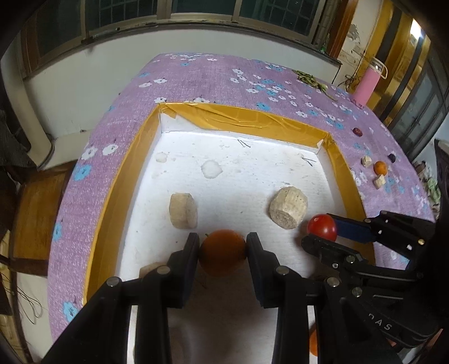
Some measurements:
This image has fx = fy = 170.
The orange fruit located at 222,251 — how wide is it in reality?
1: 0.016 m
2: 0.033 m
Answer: 2
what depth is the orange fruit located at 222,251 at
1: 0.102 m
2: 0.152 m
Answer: 1
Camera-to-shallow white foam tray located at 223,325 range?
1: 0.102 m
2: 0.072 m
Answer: 1
